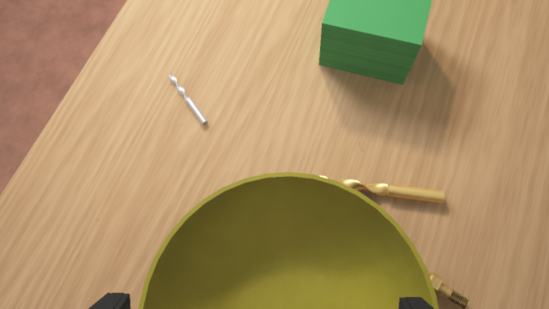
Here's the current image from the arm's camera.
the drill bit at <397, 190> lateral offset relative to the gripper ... right 10 cm
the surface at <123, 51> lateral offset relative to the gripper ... left 13 cm
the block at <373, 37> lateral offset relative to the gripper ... right 8 cm
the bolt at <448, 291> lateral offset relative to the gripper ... right 12 cm
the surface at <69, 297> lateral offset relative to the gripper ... left 15 cm
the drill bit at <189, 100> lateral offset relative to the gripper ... left 7 cm
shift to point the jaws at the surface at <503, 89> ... right 20 cm and up 5 cm
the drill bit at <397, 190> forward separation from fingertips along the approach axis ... 19 cm
